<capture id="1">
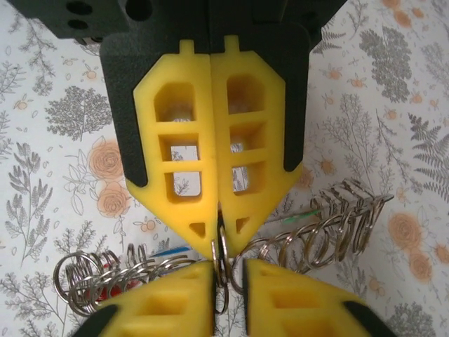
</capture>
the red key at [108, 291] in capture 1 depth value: 0.224 m
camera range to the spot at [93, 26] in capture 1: 0.081 m
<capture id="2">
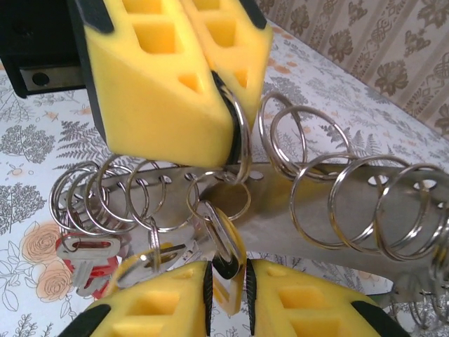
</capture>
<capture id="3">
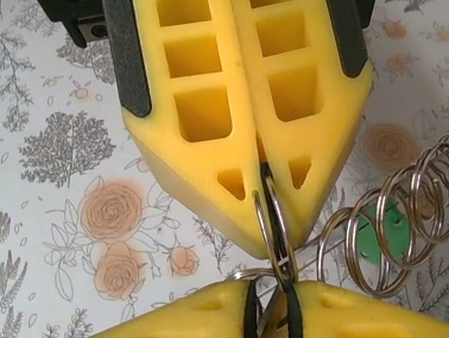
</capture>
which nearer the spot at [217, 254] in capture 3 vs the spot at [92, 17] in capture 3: The spot at [92, 17] in capture 3
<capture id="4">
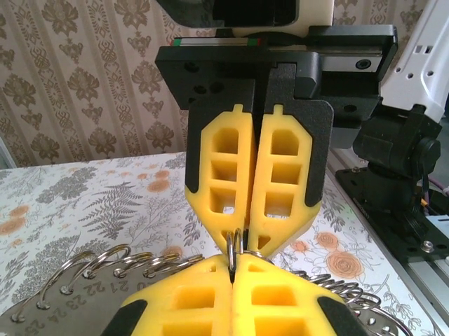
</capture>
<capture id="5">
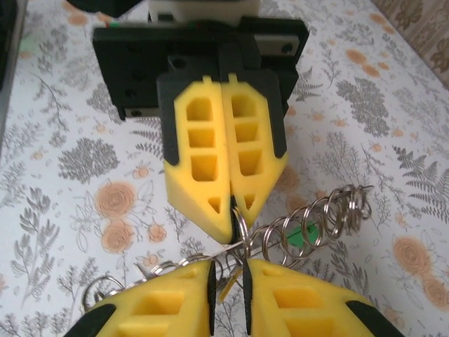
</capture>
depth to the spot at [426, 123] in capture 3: 0.331 m
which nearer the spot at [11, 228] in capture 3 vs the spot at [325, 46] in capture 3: The spot at [325, 46] in capture 3
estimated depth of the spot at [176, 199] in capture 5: 0.115 m
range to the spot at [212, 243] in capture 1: 0.086 m
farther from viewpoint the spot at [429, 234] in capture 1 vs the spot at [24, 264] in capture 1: The spot at [429, 234] in capture 1
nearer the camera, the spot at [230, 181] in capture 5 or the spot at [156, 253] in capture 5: The spot at [230, 181] in capture 5
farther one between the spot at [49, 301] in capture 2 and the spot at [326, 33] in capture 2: The spot at [326, 33] in capture 2
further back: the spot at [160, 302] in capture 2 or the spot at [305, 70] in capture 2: The spot at [305, 70] in capture 2
